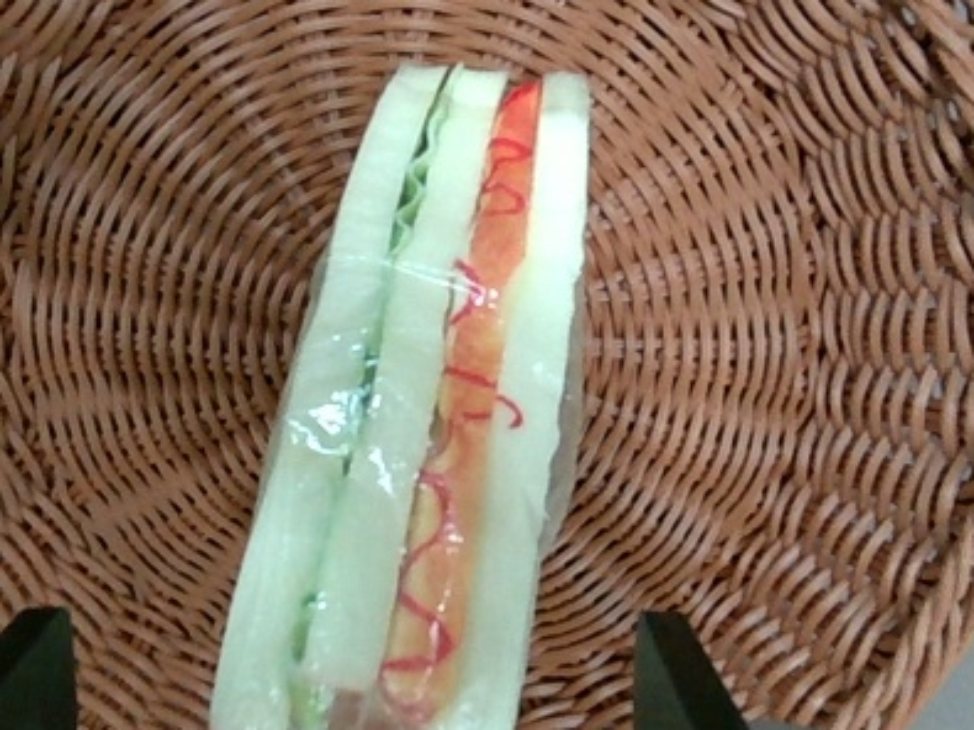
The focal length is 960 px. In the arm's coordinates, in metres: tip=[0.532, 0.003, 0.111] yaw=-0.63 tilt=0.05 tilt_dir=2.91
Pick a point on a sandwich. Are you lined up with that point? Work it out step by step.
Sandwich: pixel (415, 455)
Spot straight below the gripper: (362, 624)
Gap right in the picture: about 0.009 m
Gap up in the picture: about 0.028 m
Picture right, in the arm's axes = (cos(yaw), sin(yaw)) = (cos(-0.63), sin(-0.63)) = (0.808, -0.589)
Picture up, in the arm's axes = (-sin(yaw), cos(yaw)) = (0.589, 0.808)
Move = gap right * picture right + gap up * picture up = 0.009 * (0.808, -0.589) + 0.028 * (0.589, 0.808) = (0.024, 0.017) m
Goal = tip + move = (0.532, 0.003) + (0.024, 0.017) = (0.556, 0.020) m
Distance to move = sqrt(0.024^2 + 0.017^2) = 0.029 m
Lined up (within 0.02 m)? 0.029 >= 0.02, so no
